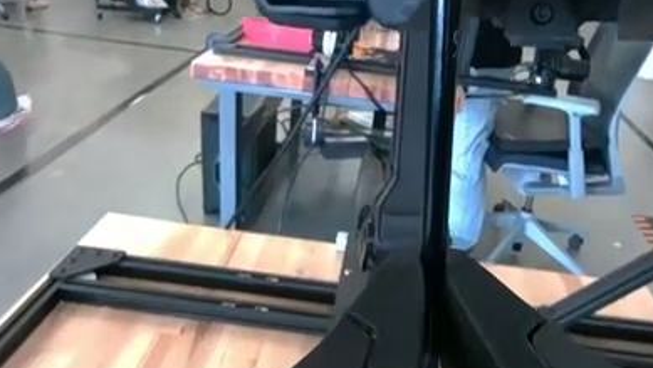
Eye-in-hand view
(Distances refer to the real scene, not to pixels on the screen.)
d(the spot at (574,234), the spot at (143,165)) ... 213 cm
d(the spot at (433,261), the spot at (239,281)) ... 58 cm
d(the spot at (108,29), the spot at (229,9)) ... 129 cm
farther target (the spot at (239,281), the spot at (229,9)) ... the spot at (229,9)
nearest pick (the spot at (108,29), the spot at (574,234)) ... the spot at (574,234)
